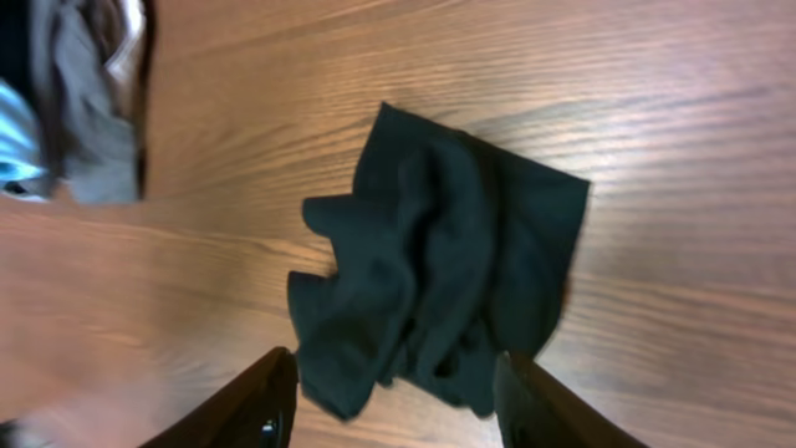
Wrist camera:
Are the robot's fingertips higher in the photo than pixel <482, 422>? yes
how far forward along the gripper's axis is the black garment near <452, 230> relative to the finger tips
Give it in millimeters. approx. 187 mm
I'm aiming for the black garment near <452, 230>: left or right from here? right
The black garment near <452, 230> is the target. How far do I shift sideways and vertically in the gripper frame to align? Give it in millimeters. 40 mm right; 54 mm down
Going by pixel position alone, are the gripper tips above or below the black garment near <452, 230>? below
